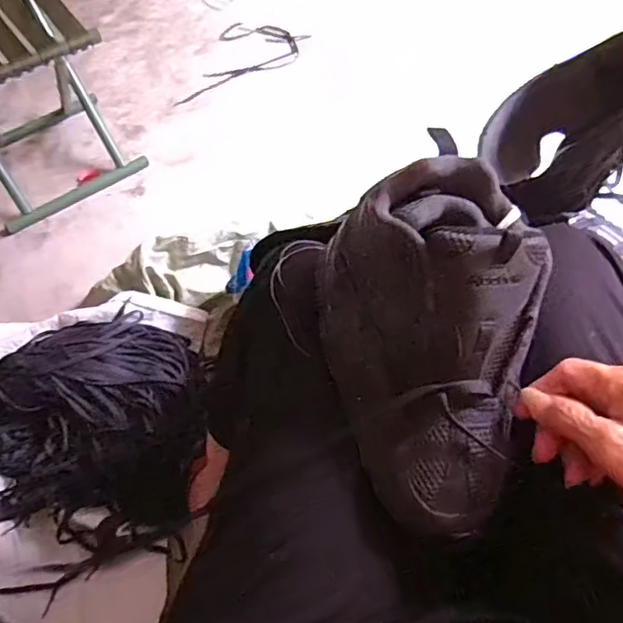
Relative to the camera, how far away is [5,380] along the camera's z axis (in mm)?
829

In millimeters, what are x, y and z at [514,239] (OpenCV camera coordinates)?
(112, -39, 313)

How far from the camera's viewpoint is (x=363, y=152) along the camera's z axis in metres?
1.139

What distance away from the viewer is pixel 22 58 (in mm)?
923

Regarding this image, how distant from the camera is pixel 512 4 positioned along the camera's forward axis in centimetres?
152.1

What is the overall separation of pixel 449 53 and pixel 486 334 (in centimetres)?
119.3

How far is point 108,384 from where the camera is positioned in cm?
80.9

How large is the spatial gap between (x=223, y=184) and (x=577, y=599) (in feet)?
3.314

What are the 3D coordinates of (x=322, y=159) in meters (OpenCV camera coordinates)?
(0.022, -0.314, 1.180)

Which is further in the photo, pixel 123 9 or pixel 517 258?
pixel 123 9

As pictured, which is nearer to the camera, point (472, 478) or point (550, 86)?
point (472, 478)

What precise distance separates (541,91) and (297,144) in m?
0.683

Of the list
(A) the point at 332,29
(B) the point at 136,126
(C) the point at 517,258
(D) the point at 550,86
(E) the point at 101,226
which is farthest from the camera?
(A) the point at 332,29

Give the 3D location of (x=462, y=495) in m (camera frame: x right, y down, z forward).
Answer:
(0.105, 0.128, 0.392)

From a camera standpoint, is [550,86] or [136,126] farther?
[136,126]

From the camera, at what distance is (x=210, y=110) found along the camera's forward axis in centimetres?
130.3

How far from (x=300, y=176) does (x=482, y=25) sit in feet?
2.303

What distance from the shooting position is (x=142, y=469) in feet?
2.577

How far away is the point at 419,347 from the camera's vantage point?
1.181 feet

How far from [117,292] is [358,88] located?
2.400 ft

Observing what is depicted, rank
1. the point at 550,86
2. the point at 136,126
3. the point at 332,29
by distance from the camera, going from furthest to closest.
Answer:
the point at 332,29
the point at 136,126
the point at 550,86

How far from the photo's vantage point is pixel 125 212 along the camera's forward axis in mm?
1165

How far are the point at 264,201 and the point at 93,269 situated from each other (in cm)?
35.5
